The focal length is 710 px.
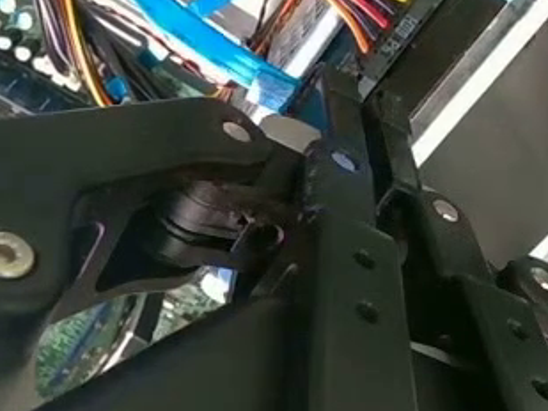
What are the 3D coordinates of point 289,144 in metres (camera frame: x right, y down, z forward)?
(0.003, -0.011, 0.125)

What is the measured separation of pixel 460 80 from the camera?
0.588 feet

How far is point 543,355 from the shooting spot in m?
0.092

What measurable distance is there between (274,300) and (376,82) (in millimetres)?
101

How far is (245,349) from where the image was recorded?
8.1 centimetres

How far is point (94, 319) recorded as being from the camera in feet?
1.312

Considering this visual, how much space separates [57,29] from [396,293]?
8.49 inches

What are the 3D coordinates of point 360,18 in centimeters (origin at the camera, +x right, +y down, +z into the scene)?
(2.1, -4.5, 16.5)

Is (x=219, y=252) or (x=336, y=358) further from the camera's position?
(x=219, y=252)

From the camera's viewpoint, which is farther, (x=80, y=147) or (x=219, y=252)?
(x=219, y=252)

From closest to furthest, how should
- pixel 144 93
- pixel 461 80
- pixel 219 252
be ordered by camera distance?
pixel 219 252 < pixel 461 80 < pixel 144 93

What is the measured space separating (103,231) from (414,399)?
4.7cm

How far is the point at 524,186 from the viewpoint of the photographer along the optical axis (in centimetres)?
23.9

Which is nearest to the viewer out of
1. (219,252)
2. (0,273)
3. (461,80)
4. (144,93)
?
(0,273)

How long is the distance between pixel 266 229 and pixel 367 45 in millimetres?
70

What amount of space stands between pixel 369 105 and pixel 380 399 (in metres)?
0.095

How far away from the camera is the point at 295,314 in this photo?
0.286 feet

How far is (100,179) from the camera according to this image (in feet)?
0.296

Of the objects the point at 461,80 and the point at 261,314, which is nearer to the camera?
the point at 261,314

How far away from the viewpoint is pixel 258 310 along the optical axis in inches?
3.44

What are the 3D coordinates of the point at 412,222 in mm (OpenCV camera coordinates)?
(25, 3, 127)

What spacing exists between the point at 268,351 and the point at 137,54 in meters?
0.221

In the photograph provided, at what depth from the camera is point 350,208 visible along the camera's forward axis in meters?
0.109
